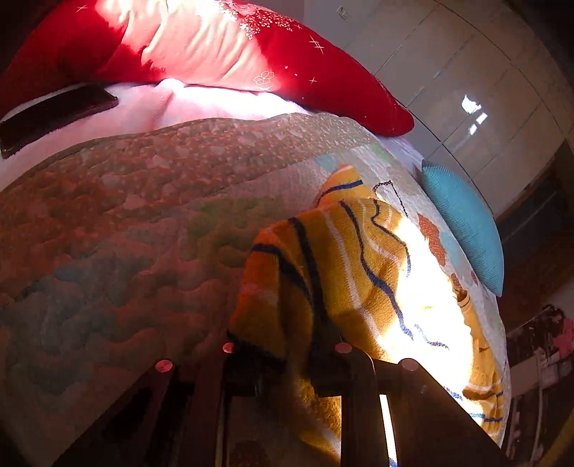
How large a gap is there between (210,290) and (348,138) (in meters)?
0.395

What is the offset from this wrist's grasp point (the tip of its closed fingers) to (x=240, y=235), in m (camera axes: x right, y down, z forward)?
(-0.029, -0.044, 0.010)

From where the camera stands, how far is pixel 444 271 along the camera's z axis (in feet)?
1.010

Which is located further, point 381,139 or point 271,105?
point 381,139

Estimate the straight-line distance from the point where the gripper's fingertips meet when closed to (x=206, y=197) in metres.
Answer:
0.090

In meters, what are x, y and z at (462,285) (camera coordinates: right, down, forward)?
(0.357, 0.076, 0.329)

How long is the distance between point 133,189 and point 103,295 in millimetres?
71

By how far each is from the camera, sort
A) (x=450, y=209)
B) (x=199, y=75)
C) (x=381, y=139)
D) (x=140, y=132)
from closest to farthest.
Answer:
1. (x=140, y=132)
2. (x=199, y=75)
3. (x=450, y=209)
4. (x=381, y=139)

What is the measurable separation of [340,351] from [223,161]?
0.162m

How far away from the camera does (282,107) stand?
30.8 cm

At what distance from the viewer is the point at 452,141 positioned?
133.5 cm

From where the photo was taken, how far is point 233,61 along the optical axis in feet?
0.730

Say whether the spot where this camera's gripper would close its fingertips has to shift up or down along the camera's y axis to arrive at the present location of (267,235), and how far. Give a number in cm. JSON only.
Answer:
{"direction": "up", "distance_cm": 4.3}

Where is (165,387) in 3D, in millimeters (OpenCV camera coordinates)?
(-40, 47, 55)

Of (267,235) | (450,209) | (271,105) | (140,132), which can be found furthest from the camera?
(450,209)

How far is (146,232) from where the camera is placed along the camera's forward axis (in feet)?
0.344

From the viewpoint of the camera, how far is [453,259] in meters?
0.359

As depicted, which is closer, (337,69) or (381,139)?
(337,69)

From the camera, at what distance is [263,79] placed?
0.907 ft

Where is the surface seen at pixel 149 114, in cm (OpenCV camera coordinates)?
(-13.6, -13.5, 16.2)

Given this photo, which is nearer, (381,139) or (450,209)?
(450,209)

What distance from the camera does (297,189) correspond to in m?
0.200

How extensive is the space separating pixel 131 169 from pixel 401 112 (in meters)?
1.048

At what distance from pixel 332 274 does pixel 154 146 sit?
16.2 cm

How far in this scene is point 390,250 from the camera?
145mm

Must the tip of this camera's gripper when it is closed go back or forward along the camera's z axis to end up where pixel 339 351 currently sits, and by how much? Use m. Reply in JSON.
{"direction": "back", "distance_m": 0.051}

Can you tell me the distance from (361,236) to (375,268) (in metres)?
0.023
